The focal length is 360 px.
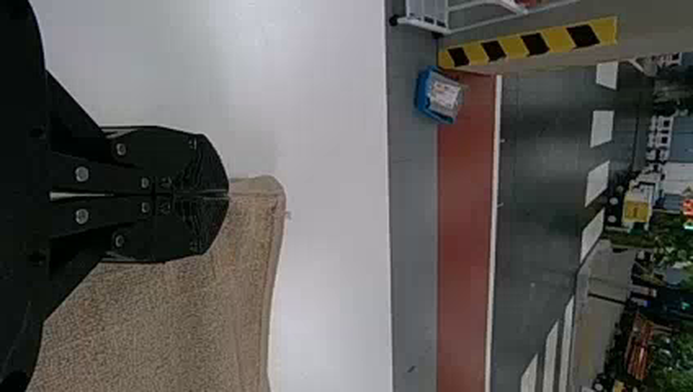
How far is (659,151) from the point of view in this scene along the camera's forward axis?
11.425 m

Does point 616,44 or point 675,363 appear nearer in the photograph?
point 616,44

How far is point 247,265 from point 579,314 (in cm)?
697.9

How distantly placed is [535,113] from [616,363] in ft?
26.003

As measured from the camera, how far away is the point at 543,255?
4.037 metres

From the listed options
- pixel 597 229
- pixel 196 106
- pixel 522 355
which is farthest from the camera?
pixel 597 229

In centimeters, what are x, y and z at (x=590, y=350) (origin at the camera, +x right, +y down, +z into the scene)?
(470.7, 300.9, 675.3)

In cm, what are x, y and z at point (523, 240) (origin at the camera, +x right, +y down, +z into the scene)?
(173.1, 45.4, 344.3)

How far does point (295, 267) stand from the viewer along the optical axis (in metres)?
0.329

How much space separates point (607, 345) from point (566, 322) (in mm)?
4236

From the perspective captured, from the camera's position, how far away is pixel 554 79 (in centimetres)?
371.5

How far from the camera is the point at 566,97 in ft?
13.519

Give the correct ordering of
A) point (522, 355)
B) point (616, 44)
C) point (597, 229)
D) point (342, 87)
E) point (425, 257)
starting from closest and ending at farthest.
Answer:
point (342, 87) < point (616, 44) < point (425, 257) < point (522, 355) < point (597, 229)

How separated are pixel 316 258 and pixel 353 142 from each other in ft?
0.400

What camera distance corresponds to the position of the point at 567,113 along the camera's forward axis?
427.7 centimetres

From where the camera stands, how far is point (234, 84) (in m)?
0.268

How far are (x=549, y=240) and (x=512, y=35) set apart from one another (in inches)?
130.73

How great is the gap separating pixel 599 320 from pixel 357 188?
28.685ft

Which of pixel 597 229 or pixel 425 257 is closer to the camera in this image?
pixel 425 257

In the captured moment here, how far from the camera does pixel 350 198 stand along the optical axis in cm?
36.8

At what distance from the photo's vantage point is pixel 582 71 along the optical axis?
15.184 ft

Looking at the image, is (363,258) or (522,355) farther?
(522,355)

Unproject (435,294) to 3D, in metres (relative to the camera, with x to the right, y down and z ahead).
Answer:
(0.557, 0.630, 2.217)
